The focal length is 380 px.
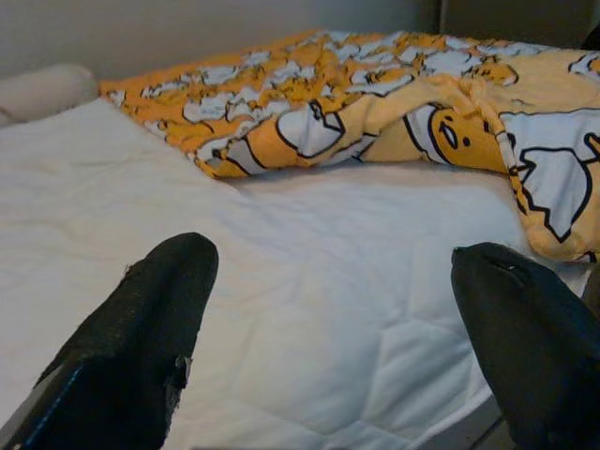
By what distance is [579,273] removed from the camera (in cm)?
45.9

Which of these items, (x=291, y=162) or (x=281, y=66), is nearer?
(x=291, y=162)

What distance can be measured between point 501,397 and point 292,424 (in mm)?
286

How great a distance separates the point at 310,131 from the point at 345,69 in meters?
0.513

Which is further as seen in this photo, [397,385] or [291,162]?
[291,162]

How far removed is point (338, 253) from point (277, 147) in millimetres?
203

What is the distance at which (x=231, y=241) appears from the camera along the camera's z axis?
1.580 feet

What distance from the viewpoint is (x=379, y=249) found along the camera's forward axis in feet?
1.446

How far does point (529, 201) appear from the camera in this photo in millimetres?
447

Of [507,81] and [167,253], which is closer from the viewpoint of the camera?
[167,253]

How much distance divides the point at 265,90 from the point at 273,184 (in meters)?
0.412

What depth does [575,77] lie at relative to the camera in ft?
2.387

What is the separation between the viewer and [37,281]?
1.533ft

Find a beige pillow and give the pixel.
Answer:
(42, 90)

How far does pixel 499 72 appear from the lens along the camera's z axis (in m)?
0.804

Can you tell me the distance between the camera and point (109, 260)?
0.485m

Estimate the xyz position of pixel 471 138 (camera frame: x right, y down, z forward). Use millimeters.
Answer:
(213, -116, 500)

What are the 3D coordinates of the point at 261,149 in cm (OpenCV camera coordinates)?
(-6.9, -11.4, 56.4)
